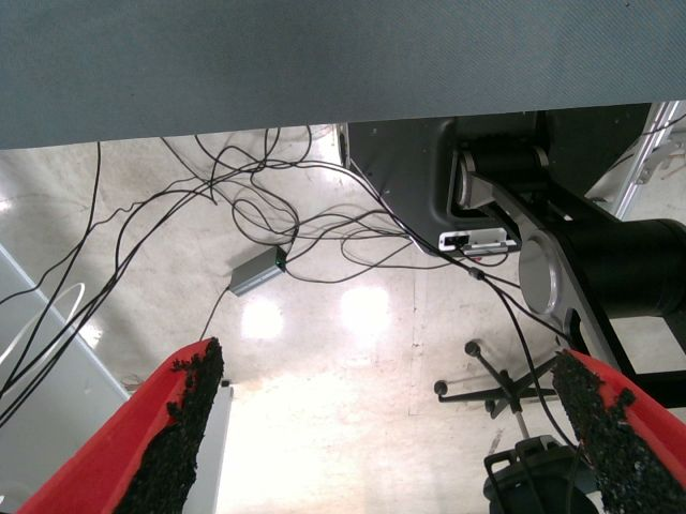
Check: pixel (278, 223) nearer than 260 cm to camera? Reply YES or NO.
YES.

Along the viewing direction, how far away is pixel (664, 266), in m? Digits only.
0.481

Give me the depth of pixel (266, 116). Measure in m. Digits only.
0.194

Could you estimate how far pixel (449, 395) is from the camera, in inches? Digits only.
86.4

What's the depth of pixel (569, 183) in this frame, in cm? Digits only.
93.5

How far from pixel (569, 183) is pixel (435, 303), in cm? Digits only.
83.3

